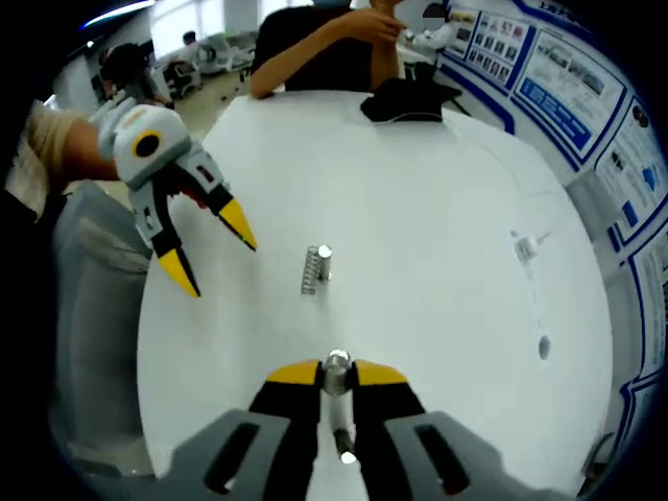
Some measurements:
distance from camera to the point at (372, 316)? 8.9 inches.
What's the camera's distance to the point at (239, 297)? Depth: 8.7 inches.
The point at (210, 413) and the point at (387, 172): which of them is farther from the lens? the point at (387, 172)
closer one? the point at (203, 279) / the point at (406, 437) The point at (406, 437) is nearer the lens.
